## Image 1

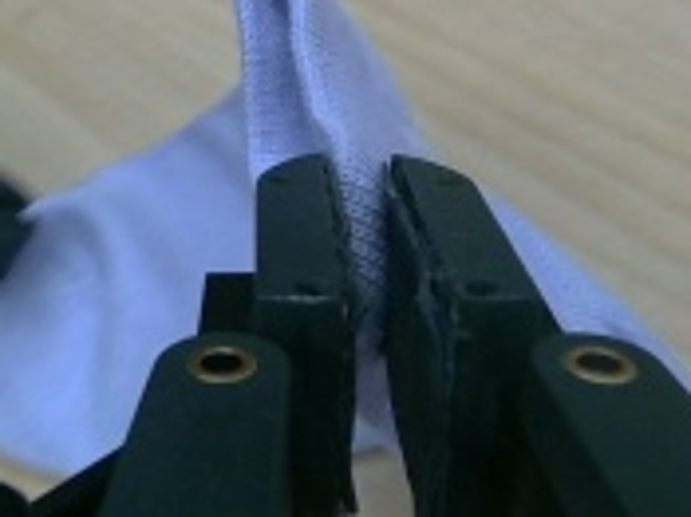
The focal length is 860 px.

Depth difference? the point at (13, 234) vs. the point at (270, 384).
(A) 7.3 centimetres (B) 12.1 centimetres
B
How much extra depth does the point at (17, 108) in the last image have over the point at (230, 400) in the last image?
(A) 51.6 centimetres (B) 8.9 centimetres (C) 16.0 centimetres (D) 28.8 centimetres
C
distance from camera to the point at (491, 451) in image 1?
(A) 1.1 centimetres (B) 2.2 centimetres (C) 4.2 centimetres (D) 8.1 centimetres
D
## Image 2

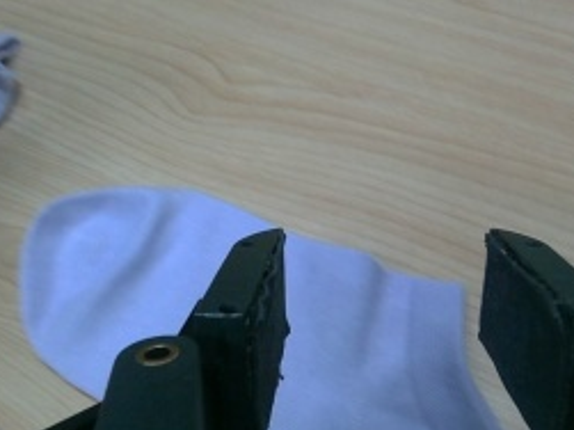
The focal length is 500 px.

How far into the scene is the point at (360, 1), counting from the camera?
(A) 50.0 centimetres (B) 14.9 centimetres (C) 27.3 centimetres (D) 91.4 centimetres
C
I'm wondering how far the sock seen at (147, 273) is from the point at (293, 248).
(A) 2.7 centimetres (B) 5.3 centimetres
B
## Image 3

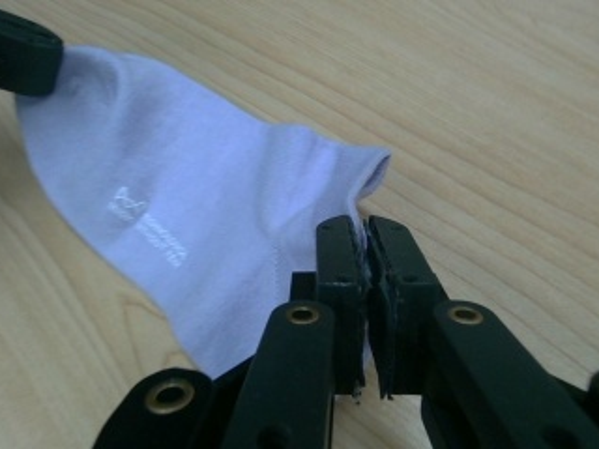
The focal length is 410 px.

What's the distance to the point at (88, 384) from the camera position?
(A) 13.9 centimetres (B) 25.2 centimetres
A
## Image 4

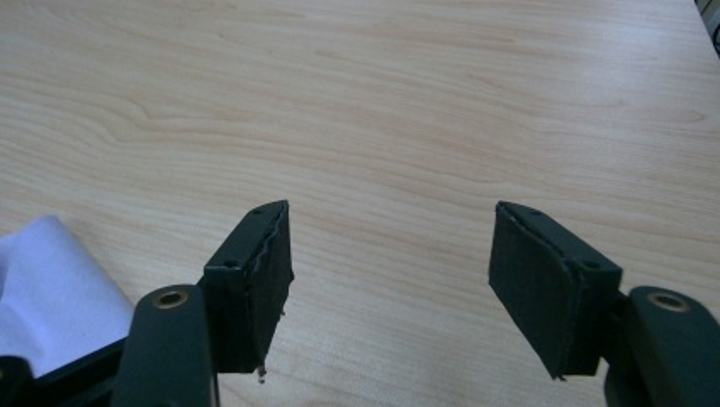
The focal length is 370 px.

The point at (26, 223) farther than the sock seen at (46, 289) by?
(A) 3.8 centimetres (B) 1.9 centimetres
A
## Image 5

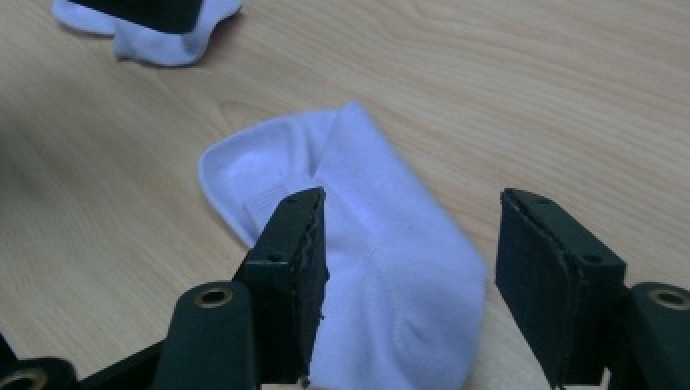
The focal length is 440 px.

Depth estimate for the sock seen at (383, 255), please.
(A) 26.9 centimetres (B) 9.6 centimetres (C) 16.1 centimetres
C
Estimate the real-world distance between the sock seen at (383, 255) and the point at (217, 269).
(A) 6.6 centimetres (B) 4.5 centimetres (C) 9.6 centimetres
A
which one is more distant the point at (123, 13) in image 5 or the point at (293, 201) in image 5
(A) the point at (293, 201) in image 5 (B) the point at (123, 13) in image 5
B
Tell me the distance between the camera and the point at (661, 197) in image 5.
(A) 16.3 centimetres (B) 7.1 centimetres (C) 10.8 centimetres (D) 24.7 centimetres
A
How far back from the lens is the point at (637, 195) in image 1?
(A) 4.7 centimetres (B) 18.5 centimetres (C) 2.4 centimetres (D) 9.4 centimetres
B
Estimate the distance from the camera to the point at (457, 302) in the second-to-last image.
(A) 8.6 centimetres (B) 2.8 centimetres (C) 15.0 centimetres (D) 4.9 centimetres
C
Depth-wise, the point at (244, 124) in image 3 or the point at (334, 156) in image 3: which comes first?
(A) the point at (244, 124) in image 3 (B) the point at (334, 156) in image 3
B
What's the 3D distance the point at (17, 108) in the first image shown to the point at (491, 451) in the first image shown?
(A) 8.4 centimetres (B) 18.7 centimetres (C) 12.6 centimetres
B
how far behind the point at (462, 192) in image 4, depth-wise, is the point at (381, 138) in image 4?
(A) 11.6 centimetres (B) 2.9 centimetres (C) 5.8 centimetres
B
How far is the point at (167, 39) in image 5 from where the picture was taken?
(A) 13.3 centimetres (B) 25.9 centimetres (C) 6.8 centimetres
B
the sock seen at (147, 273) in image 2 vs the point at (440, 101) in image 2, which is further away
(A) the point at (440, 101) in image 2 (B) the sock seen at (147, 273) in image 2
A
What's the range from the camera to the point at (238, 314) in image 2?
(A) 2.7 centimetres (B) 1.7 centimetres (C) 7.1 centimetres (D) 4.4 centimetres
C
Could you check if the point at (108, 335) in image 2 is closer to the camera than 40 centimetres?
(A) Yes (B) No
A
